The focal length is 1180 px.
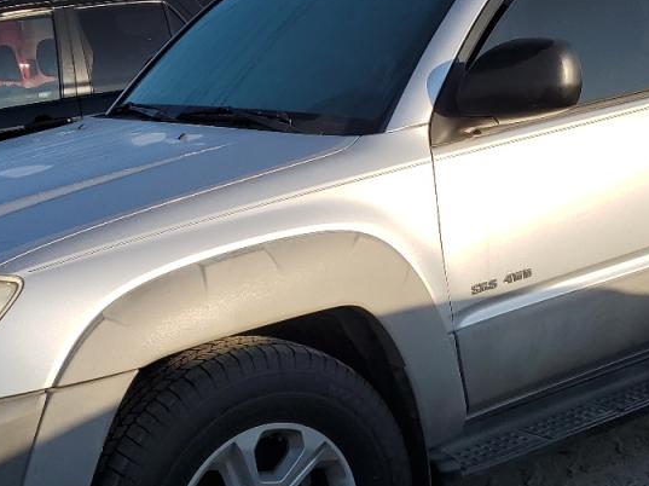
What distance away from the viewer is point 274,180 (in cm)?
310

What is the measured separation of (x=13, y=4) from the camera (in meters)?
6.73

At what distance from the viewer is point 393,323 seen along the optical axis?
3.16 m

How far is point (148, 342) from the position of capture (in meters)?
2.78

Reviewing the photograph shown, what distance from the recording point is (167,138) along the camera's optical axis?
3.60 meters

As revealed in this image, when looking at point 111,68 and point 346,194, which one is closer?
point 346,194

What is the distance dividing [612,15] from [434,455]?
1548mm

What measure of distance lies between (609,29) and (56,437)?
85.9 inches

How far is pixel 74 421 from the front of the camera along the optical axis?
2.69 m

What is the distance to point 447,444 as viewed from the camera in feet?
11.0

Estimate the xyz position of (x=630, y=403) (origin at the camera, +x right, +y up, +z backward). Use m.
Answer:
(0.95, -0.49, -3.61)

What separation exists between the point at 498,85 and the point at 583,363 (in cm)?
95

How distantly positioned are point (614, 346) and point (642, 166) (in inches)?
22.5

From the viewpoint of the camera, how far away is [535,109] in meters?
3.28

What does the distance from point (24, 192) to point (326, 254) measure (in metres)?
0.83

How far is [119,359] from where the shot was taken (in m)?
2.74

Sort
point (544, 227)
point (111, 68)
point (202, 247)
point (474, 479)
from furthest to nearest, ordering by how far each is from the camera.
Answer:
point (111, 68)
point (474, 479)
point (544, 227)
point (202, 247)

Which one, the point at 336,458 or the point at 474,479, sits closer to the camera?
the point at 336,458

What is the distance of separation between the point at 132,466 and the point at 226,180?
79 cm

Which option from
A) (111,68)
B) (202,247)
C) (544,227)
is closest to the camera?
(202,247)

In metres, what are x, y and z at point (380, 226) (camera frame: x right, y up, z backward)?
(0.15, 0.04, -3.16)

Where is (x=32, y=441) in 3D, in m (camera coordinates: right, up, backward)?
(-0.65, -0.44, -2.65)

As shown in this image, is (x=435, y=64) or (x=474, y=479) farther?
(x=474, y=479)
